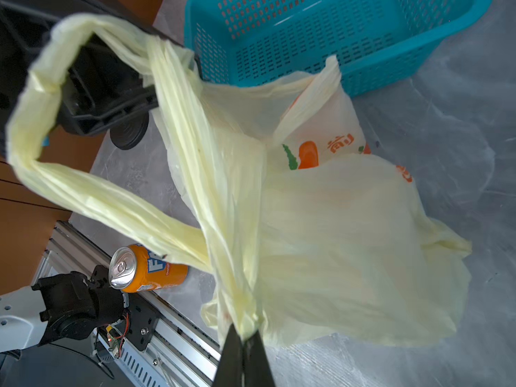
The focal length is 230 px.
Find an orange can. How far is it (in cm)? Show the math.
Position in the image: (141, 272)
Opposite edges: (111, 260), (178, 285)
Span in pixels = sqrt((178 - 111)^2 + (285 - 260)^2) = 72 px
Actual span ≈ 11.1 cm
Depth = focal length * actual span / span in pixels = 230 * 11.1 / 72 = 35.5 cm
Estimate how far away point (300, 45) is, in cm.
41.9
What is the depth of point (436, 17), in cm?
28.5
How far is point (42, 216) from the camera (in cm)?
58.5
